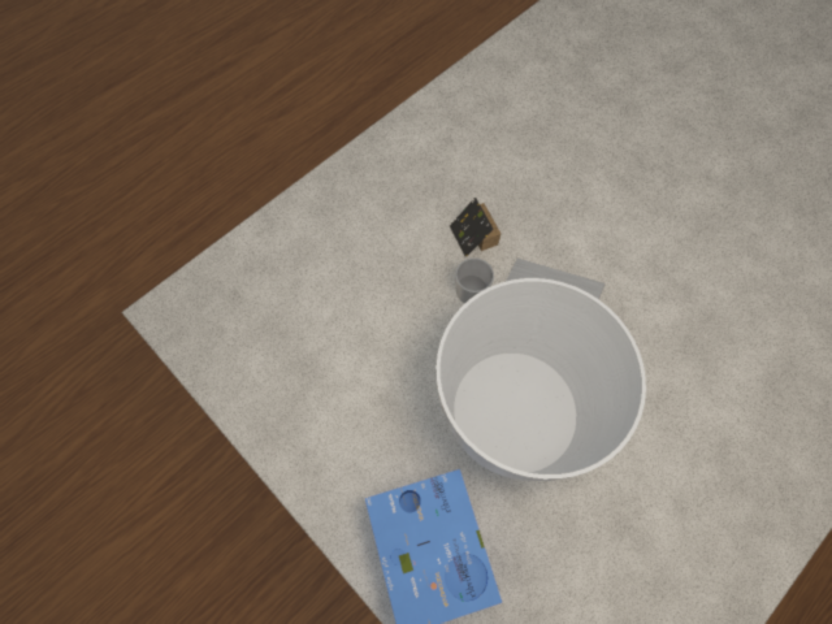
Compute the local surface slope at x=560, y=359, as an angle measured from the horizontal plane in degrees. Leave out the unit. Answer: 79
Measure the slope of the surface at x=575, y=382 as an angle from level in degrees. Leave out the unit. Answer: 78
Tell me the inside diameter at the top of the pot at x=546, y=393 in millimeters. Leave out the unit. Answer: 247
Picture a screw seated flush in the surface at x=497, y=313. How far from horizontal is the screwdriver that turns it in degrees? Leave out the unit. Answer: 8
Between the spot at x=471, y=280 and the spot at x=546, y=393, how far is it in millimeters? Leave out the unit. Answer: 225
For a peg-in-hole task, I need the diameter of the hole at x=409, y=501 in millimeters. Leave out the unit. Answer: 29
